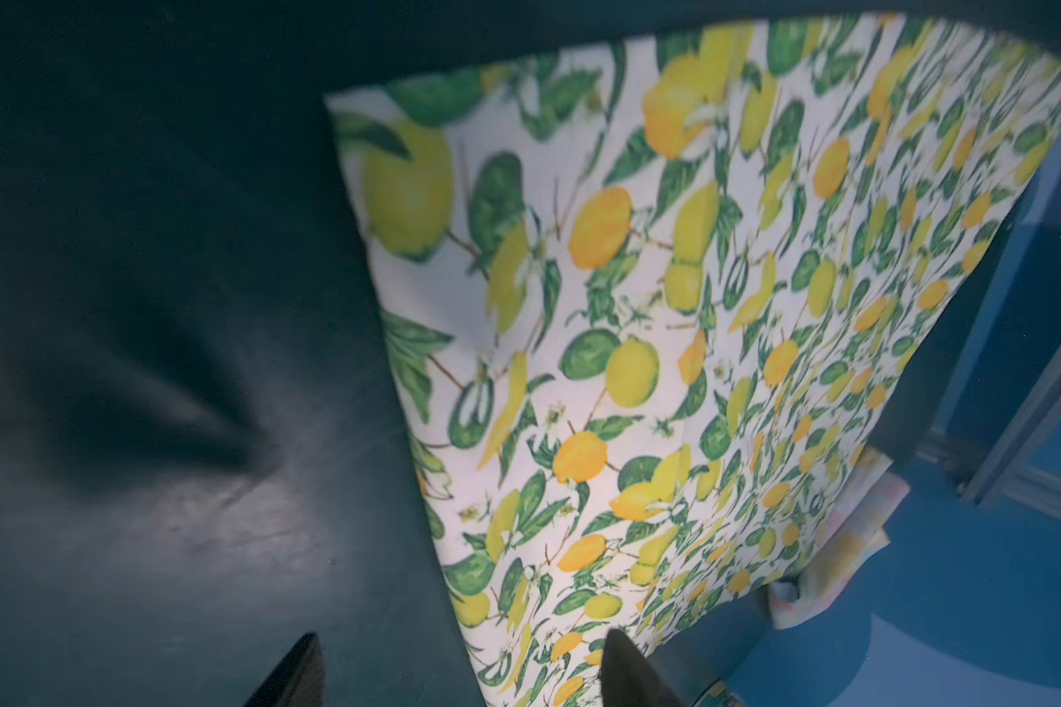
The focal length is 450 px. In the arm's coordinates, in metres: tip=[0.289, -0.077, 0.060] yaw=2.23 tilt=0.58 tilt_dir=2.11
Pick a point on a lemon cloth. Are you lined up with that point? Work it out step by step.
Lemon cloth: at (677, 230)
Where the gripper would land: (379, 484)
Error right in the image: about 0.106 m
Error up in the image: about 0.055 m
Image right, in the arm's axes = (cos(yaw), sin(yaw)) = (cos(2.23), sin(2.23)) = (-0.612, 0.790)
Image up, in the arm's axes = (-sin(yaw), cos(yaw)) = (-0.790, -0.612)
Move = error right * image right + error up * image up = 0.106 * (-0.612, 0.790) + 0.055 * (-0.790, -0.612) = (-0.108, 0.050) m
Target = tip + move = (0.289, -0.077) + (-0.108, 0.050) = (0.181, -0.027) m
Length of the move = sqrt((-0.108)^2 + 0.050^2) = 0.119 m
Lined up (within 0.02 m)? 0.119 >= 0.02, so no
